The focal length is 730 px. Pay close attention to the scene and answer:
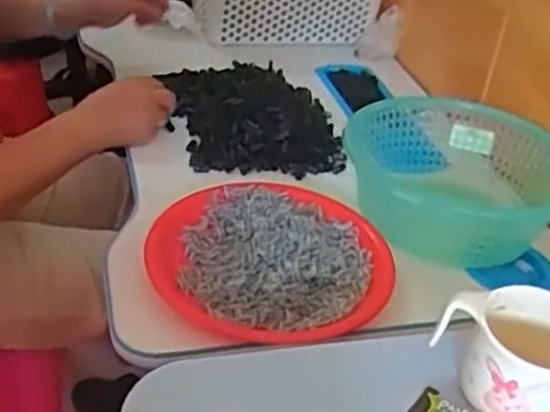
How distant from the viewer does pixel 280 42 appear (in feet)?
3.84

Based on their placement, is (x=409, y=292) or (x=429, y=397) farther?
(x=409, y=292)

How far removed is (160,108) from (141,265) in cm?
30.5

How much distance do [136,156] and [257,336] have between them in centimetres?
36.1

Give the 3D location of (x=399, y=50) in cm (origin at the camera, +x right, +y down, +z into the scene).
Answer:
(20.5, -25.5, 120.6)

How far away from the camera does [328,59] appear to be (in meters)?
1.18

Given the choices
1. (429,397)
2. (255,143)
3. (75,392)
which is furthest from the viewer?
(75,392)

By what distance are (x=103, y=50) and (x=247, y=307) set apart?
0.65 m

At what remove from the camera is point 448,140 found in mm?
857

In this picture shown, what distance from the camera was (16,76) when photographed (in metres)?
1.56

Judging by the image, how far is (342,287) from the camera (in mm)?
679

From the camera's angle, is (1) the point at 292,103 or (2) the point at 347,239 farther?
(1) the point at 292,103

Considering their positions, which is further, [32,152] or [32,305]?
[32,305]

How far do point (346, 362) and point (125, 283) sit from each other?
0.750 feet

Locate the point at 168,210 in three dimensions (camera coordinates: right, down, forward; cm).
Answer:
(-10.8, 0.5, 73.6)

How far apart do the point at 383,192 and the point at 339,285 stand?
13.0 centimetres

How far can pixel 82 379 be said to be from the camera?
4.684 feet

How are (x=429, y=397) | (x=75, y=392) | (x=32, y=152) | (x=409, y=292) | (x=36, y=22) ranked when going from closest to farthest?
(x=429, y=397)
(x=409, y=292)
(x=32, y=152)
(x=36, y=22)
(x=75, y=392)

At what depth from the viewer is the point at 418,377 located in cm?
51.5

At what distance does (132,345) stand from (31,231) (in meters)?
0.42

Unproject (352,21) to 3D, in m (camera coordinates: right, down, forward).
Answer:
(0.122, -0.288, 1.146)

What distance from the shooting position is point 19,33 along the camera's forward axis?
45.55 inches

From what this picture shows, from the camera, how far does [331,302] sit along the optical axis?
65.9 cm
